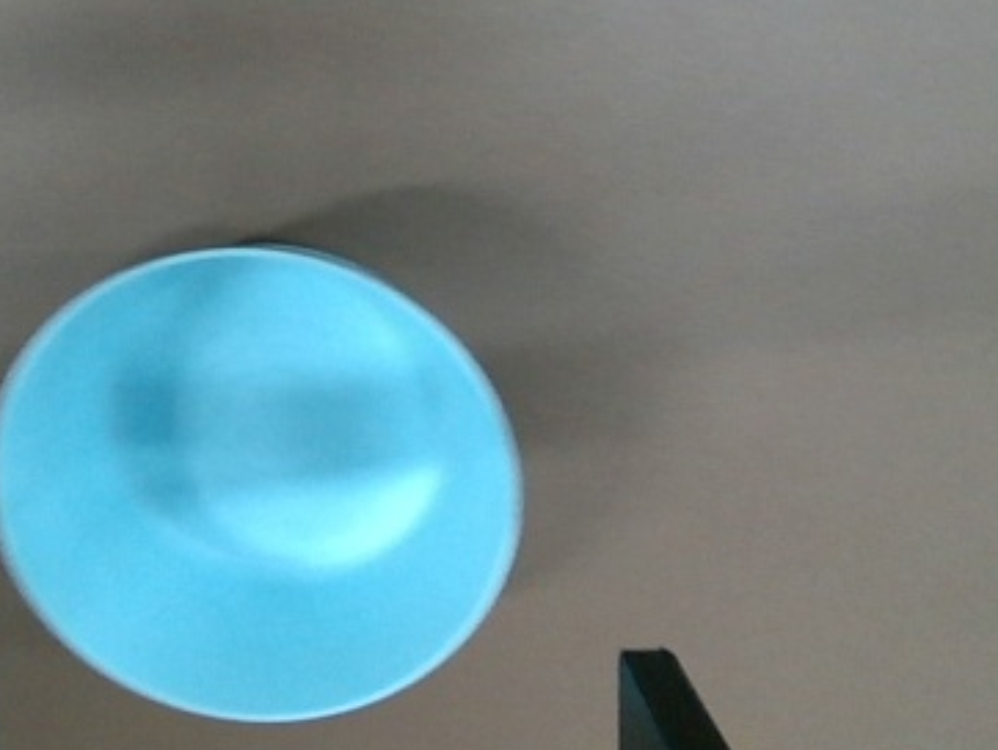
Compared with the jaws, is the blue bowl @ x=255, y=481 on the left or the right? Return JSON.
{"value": "left"}
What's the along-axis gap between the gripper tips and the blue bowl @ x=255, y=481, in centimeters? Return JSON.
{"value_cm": 12.9}
